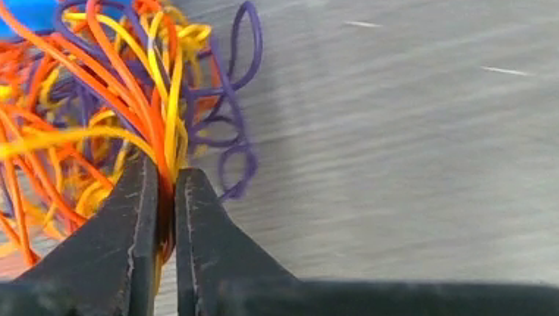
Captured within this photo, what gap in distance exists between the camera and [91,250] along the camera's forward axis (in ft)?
0.298

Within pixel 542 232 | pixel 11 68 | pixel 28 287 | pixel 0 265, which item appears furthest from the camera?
pixel 0 265

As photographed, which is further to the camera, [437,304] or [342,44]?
[342,44]

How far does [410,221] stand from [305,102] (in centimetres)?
5.2

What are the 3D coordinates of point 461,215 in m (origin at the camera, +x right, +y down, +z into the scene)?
(0.056, 0.018, 0.213)

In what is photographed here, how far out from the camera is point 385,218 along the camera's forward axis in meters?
0.217

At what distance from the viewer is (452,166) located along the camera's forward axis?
0.707 ft

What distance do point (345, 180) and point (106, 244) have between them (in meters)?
0.135

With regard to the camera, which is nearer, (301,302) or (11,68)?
(301,302)

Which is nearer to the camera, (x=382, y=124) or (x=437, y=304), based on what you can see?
(x=437, y=304)

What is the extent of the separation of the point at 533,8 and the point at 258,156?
0.334 feet

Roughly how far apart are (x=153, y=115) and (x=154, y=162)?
10mm

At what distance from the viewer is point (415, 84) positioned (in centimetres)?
22.0

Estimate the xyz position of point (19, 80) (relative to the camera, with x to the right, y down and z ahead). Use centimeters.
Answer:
(-7.2, -2.1, 16.7)

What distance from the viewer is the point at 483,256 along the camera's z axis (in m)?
0.211

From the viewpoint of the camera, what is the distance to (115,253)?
91 millimetres

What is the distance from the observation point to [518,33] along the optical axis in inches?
8.54

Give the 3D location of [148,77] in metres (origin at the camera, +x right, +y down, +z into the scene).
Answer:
(-0.029, -0.018, 0.139)

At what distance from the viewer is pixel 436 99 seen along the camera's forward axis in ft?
0.717

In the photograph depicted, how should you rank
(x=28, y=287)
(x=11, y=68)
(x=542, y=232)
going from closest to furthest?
(x=28, y=287)
(x=11, y=68)
(x=542, y=232)

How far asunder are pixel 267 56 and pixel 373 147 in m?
0.049

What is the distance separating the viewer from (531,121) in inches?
8.39
